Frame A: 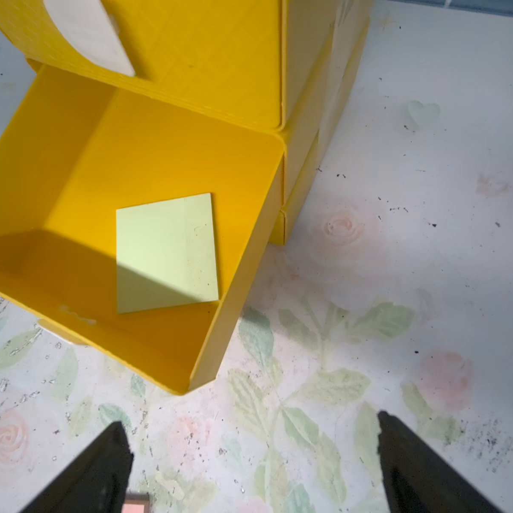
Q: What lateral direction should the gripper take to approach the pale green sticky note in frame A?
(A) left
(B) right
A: (A) left
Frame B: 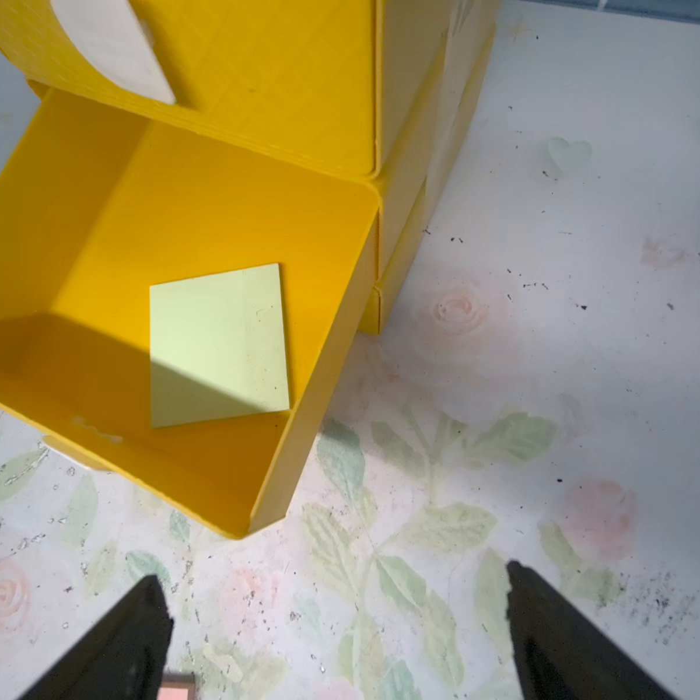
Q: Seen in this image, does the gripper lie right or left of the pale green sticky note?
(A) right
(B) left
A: (A) right
